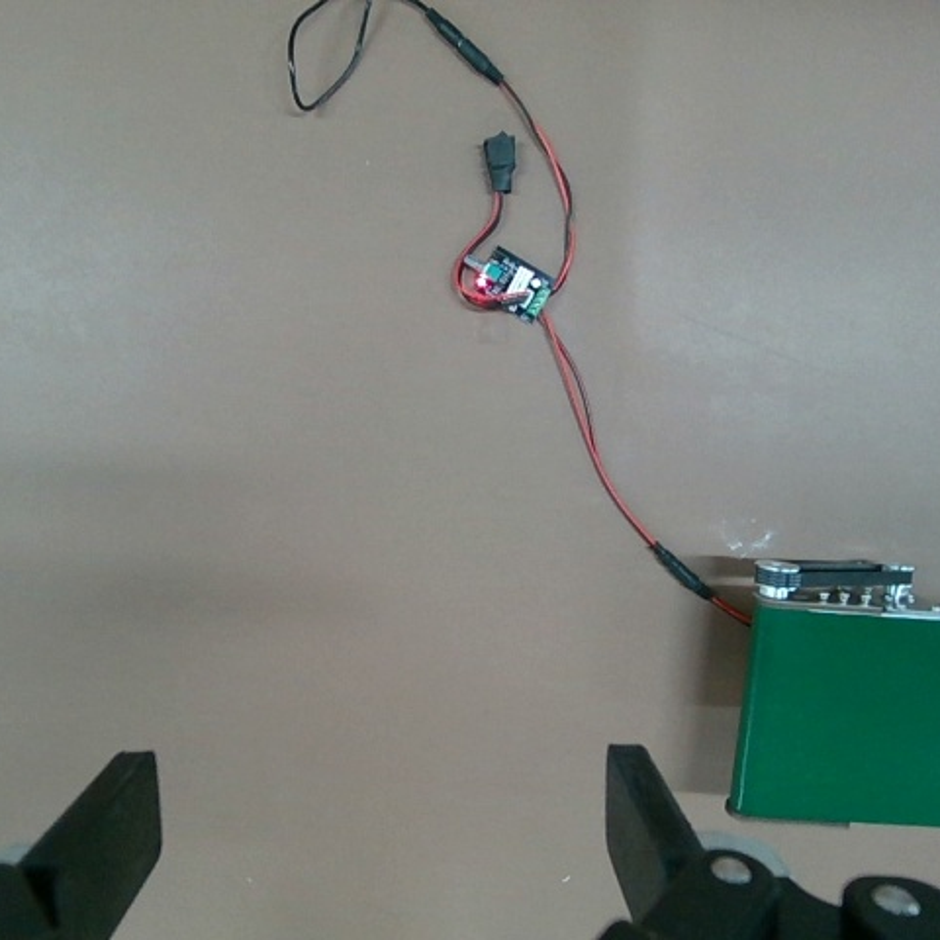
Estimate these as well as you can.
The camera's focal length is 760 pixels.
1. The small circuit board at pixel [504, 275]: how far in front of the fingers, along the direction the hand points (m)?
In the gripper's forward direction, the gap from the tips to the small circuit board at pixel [504, 275] measures 0.383m.
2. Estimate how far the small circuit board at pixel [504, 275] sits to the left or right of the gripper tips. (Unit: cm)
Lining my fingers up with the small circuit board at pixel [504, 275] takes a sideways move of 5.8cm right.
